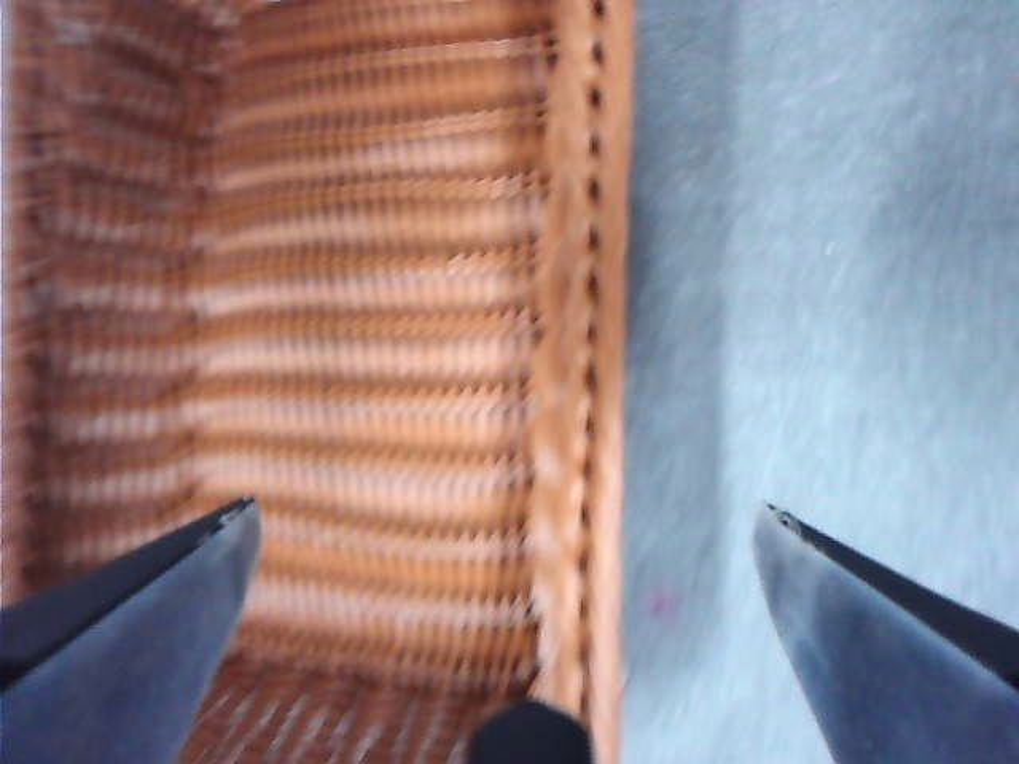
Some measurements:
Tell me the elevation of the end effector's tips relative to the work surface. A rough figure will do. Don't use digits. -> ten centimetres
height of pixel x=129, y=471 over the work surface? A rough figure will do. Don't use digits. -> three centimetres
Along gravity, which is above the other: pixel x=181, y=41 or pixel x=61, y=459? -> pixel x=61, y=459
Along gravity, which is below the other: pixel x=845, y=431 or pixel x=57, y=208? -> pixel x=845, y=431
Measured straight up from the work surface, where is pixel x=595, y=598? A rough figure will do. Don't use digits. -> seven centimetres
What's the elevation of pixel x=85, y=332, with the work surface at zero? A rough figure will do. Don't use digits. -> five centimetres
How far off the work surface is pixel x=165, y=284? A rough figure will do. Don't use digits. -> two centimetres
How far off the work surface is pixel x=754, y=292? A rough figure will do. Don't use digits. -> zero centimetres
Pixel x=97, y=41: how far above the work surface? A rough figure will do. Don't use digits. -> five centimetres
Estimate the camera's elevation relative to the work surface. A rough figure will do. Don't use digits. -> twenty-three centimetres
